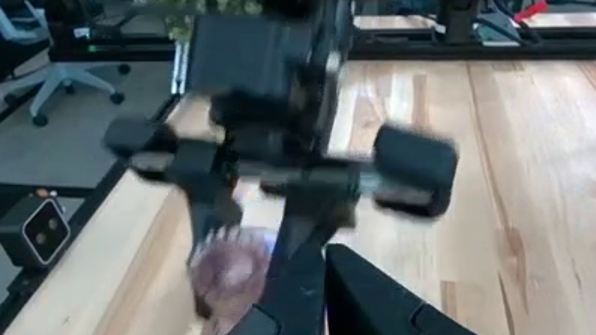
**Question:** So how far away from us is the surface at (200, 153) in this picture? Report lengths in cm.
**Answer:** 25.7

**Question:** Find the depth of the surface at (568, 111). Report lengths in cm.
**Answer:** 55.8

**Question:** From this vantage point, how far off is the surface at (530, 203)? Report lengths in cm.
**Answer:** 43.6

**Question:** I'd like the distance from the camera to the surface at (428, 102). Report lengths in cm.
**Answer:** 60.0

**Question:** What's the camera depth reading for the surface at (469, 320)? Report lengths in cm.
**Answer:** 34.0

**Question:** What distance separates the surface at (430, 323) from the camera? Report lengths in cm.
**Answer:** 7.0

